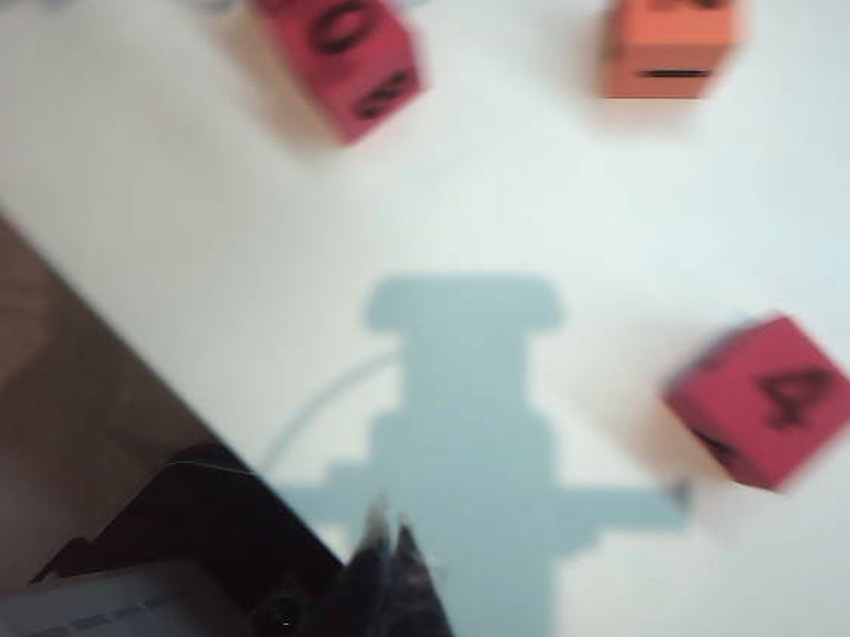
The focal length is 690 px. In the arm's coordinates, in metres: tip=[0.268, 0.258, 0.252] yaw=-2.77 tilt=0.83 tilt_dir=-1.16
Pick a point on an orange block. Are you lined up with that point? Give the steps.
Orange block: at (676, 20)
Spot straight below the gripper: (463, 491)
Error right in the picture ≈ 0.093 m
Error up in the picture ≈ 0.199 m
Picture right, in the arm's axes = (cos(yaw), sin(yaw)) = (cos(-2.77), sin(-2.77)) = (-0.932, -0.363)
Picture up, in the arm's axes = (-sin(yaw), cos(yaw)) = (0.363, -0.932)
Move = error right × picture right + error up × picture up = 0.093 × (-0.932, -0.363) + 0.199 × (0.363, -0.932) = (-0.014, -0.219) m
Goal = tip + move = (0.268, 0.258) + (-0.014, -0.219) = (0.254, 0.039) m
Distance to move = √((-0.014)² + (-0.219)²) = 0.219 m
Lined up (within 0.02 m)? 0.219 ≥ 0.02, so no
